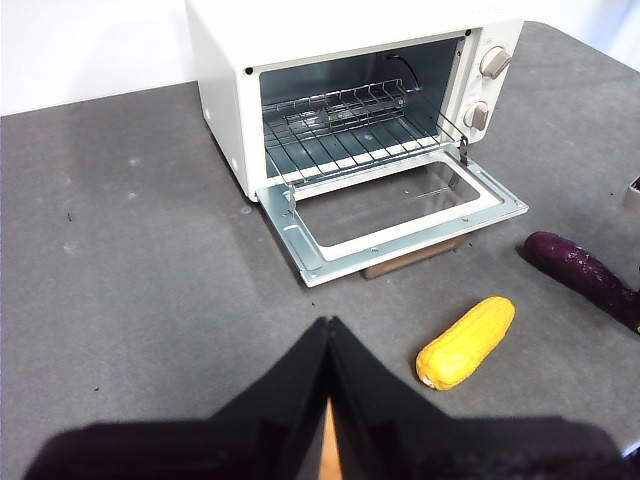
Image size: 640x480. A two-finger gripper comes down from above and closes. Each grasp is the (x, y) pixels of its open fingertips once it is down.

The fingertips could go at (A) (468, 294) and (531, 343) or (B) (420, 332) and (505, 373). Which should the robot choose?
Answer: B

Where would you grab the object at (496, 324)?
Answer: [[443, 326], [492, 370]]

